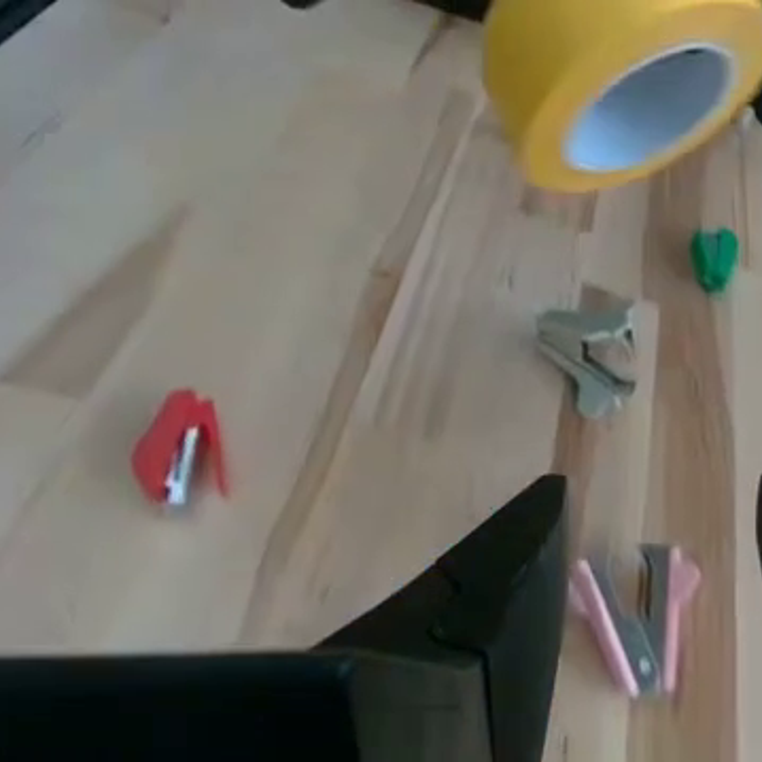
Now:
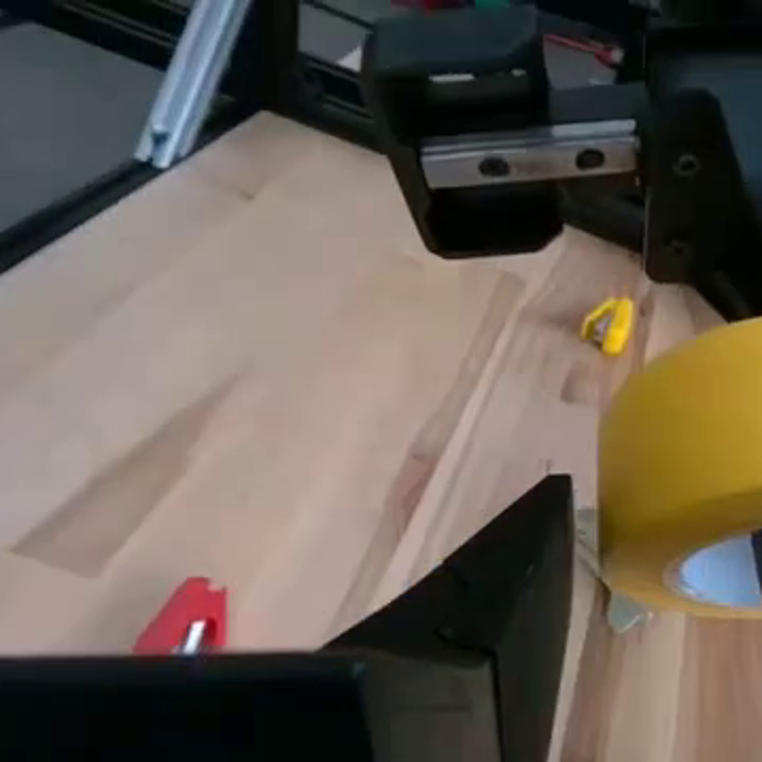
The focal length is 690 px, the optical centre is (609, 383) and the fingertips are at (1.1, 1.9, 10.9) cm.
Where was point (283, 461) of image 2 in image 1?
[247, 285]
